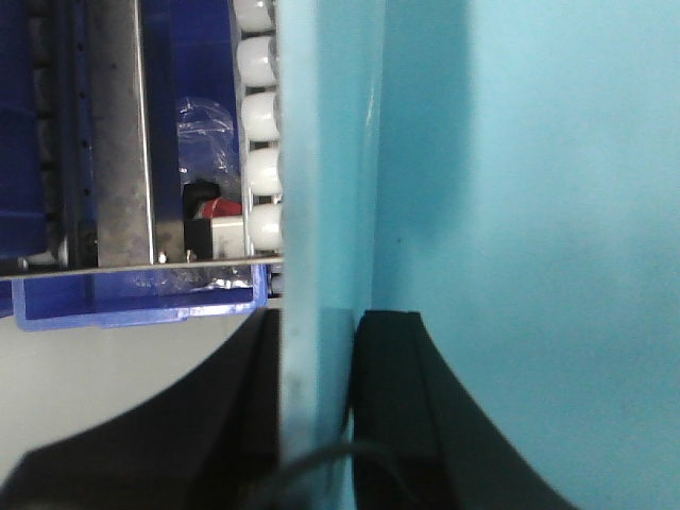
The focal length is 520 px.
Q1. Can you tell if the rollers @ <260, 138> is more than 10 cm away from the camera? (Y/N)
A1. Y

